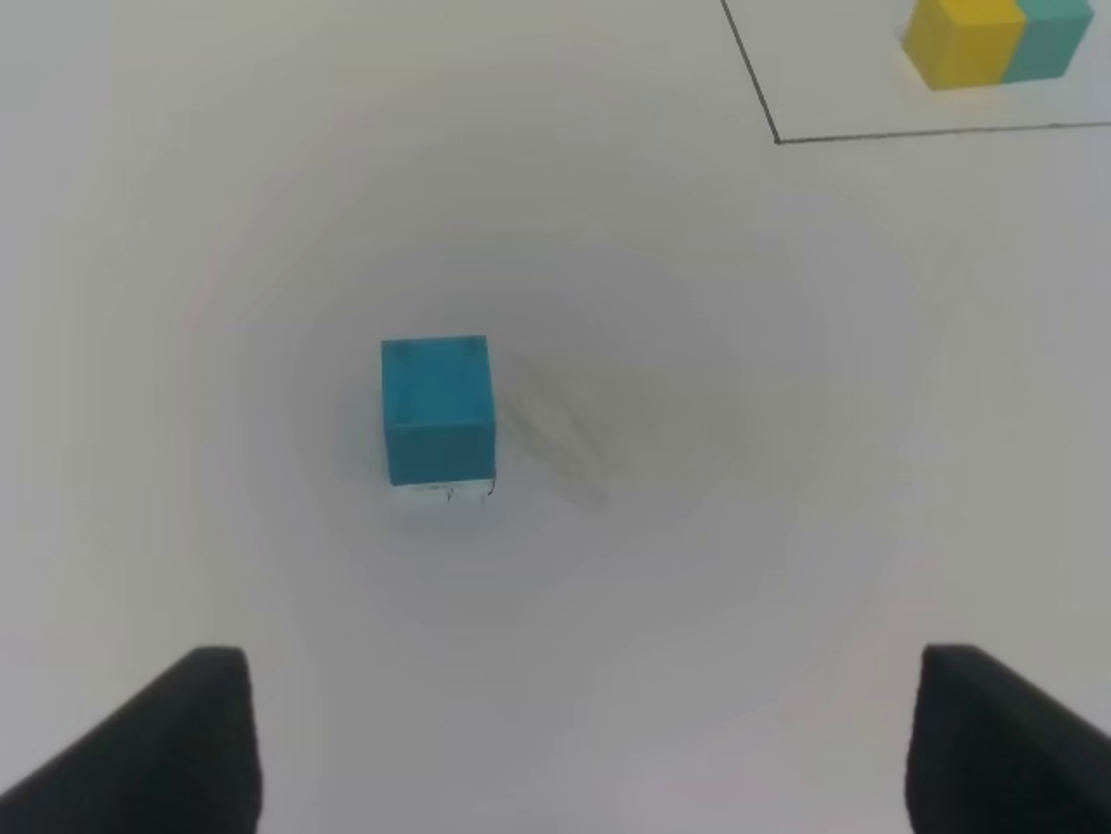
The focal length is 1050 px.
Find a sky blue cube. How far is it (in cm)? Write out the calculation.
Pixel: (438, 386)
Endpoints: (433, 339), (444, 481)
Size in pixels = √((444 − 433)² + (481 − 339)²) = 142 px
Real size ≈ 5.2 cm
Distance from the camera = focal length × real size ÷ size in pixels = 1050 × 5.2 ÷ 142 = 38.5 cm
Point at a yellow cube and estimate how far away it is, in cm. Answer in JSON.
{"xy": [962, 42], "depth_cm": 52.0}
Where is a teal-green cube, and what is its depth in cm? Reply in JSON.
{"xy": [1059, 25], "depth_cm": 52.1}
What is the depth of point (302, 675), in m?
0.35
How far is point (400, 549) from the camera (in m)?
0.38
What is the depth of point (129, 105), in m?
0.50
